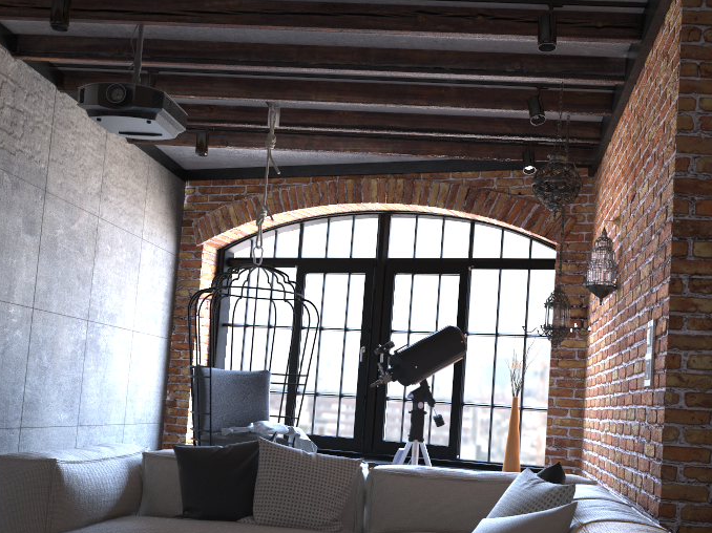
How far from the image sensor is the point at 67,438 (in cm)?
585

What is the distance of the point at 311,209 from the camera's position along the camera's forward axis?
285 inches

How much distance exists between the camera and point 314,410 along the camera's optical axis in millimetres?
7250

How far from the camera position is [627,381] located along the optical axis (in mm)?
4110

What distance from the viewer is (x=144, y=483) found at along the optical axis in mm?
4275

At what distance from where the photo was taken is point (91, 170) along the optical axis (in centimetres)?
605

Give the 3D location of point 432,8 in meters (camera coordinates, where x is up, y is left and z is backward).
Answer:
(1.15, -0.34, -4.23)

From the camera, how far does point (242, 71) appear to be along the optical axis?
531cm

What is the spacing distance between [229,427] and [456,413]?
1.93 m

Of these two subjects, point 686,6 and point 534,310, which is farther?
point 534,310

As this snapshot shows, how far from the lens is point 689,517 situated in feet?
10.2

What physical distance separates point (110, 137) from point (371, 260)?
2.11 m

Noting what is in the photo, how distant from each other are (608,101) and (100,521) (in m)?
3.37

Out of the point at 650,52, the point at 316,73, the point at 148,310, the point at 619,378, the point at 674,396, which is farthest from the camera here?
the point at 148,310

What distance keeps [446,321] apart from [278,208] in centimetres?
3813

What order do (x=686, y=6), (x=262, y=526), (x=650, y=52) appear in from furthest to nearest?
(x=650, y=52) → (x=262, y=526) → (x=686, y=6)

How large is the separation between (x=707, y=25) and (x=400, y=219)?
42730 mm

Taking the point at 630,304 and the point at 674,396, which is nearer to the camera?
the point at 674,396

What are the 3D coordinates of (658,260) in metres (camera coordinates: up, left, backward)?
(0.02, -1.16, -3.50)

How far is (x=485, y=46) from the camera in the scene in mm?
4641

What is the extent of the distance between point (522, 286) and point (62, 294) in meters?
40.1

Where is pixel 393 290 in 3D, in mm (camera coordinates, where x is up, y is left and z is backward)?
(-181, -286, -7109)

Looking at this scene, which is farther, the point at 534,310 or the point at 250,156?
the point at 534,310
